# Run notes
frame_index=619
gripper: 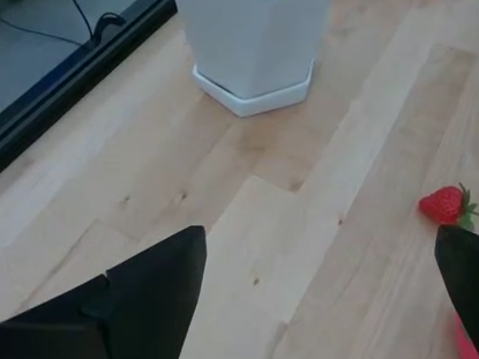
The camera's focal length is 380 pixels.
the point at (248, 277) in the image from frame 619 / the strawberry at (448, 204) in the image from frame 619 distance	16.9 cm
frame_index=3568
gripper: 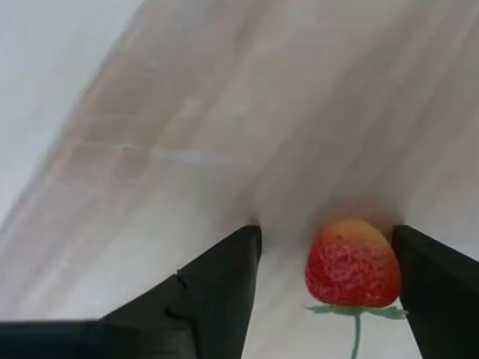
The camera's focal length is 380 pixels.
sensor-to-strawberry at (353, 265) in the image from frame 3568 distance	8.9 cm
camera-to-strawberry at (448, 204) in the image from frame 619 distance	27.9 cm
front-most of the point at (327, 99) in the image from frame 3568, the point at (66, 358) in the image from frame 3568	the point at (66, 358) in the image from frame 3568
